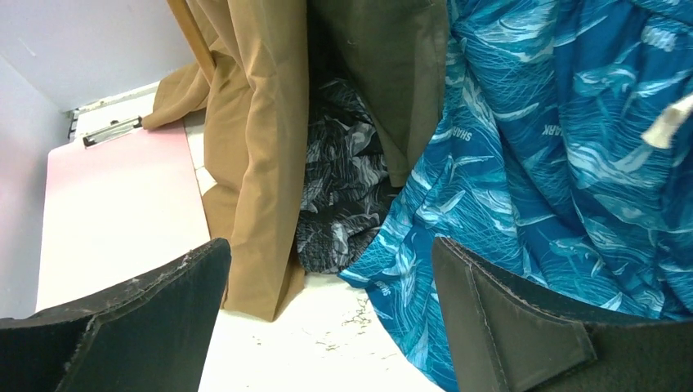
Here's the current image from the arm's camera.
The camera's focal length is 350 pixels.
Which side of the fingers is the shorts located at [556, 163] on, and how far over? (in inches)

right: 7.7 inches

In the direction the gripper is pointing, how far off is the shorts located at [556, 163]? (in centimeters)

14.6 centimeters

